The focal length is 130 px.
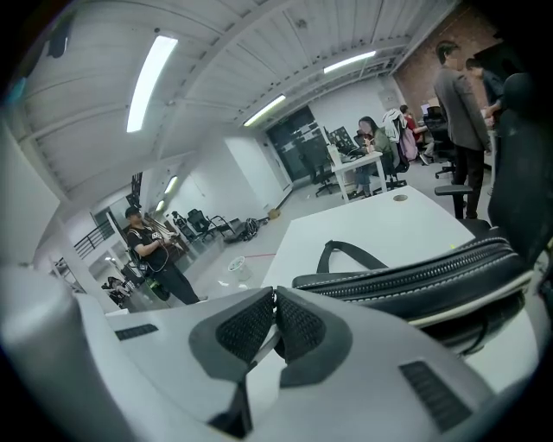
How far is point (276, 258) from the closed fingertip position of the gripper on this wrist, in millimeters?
394

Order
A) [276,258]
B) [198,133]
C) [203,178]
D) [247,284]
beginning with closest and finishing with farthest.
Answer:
1. [276,258]
2. [247,284]
3. [198,133]
4. [203,178]

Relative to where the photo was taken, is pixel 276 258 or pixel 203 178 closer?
pixel 276 258

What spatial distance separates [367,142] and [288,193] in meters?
3.48

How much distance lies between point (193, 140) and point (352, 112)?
4615mm

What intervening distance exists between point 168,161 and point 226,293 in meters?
3.37

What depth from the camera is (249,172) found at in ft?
10.41

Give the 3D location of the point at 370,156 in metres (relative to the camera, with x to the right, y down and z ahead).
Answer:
(1.065, -0.757, 1.184)

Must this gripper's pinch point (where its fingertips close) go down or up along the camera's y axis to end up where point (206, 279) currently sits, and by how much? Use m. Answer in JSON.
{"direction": "down", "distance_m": 1.042}

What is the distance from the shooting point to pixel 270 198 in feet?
12.11

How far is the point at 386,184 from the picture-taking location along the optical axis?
1656 millimetres

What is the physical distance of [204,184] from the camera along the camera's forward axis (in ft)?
11.73

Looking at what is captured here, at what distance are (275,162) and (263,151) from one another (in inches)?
24.47

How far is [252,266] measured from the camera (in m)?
2.02

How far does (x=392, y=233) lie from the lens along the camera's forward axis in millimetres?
302

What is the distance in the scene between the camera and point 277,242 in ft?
7.54

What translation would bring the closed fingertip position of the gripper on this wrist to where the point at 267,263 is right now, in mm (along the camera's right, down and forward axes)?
(-108, 537, 1788)

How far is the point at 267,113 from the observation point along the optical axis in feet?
10.68

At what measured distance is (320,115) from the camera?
3.27m

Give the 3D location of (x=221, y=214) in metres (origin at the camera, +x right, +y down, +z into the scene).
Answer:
(-1.699, -0.302, 3.977)

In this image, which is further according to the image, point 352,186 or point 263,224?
point 263,224

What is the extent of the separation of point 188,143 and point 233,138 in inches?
45.97

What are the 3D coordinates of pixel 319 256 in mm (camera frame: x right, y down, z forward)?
(139, 104, 395)

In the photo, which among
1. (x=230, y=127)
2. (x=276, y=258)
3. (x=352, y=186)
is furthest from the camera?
(x=230, y=127)

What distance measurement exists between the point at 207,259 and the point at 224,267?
0.84 metres

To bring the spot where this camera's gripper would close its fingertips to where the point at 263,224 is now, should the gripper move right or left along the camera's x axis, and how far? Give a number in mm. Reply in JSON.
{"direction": "left", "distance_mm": 281}

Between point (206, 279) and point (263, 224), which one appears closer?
point (206, 279)
